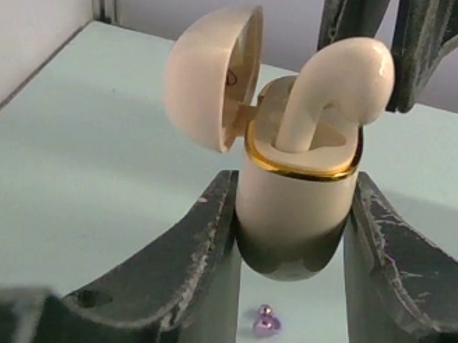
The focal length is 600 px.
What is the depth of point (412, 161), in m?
0.744
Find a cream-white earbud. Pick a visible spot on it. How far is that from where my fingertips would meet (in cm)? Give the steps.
Where the fingertips would meet: at (298, 185), depth ≈ 14.9 cm
Cream-white earbud: at (298, 128), depth ≈ 11.0 cm
Forward = object depth - fingertip depth = 11.0 - 14.9 = -3.9 cm
Right of the fingertips ≈ 0.0 cm
Down from the fingertips ≈ -1.5 cm
Straight-line distance = √(forward² + right² + down²) = √((-3.9)² + 0.0² + (-1.5)²) = 4.2 cm
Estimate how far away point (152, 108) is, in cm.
74.0
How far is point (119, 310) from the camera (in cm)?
6.8
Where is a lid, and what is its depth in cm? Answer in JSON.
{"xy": [211, 71], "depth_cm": 10.6}
